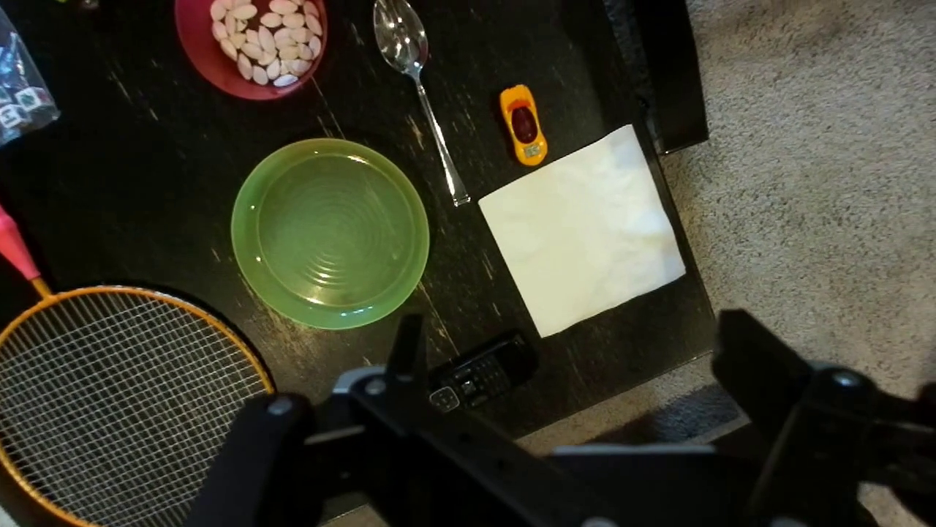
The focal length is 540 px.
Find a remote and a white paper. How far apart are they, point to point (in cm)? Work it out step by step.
Remote: pixel (485, 372), depth ~ 56.6 cm
White paper: pixel (582, 230), depth ~ 53.8 cm
Gap across the image ~ 17.7 cm
Depth gap = 56.6 - 53.8 = 2.8 cm
Straight-line distance = sqrt(gap across the image**2 + depth gap**2) = sqrt(17.7**2 + 2.8**2) = 17.9 cm
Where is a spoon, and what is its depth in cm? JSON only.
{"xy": [436, 136], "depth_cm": 50.6}
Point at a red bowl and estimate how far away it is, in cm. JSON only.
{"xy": [205, 64], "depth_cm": 47.8}
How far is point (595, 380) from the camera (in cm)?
58.6
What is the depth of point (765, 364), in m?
0.132
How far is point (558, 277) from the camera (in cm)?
55.0
